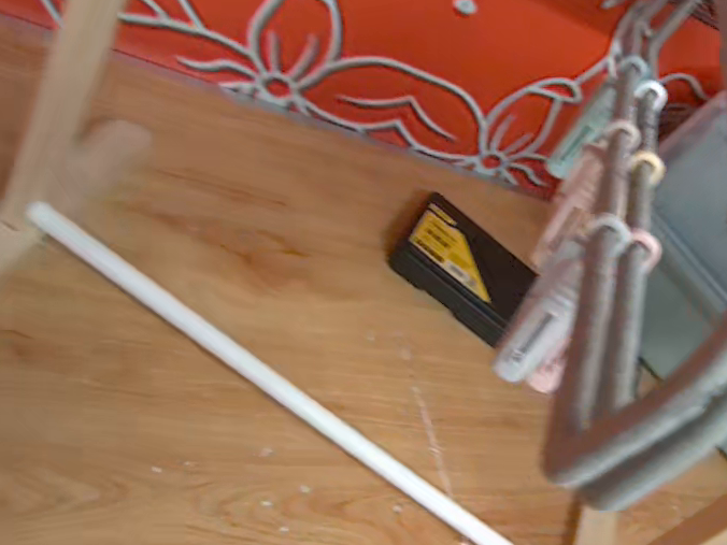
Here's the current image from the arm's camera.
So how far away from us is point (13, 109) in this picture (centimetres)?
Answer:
51.9 cm
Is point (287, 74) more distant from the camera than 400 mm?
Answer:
yes
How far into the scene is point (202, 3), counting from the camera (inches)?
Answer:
23.6 in
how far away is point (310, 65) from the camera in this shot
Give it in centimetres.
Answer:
65.1 cm
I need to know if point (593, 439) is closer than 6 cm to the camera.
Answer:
no
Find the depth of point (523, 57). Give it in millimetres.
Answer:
670 mm
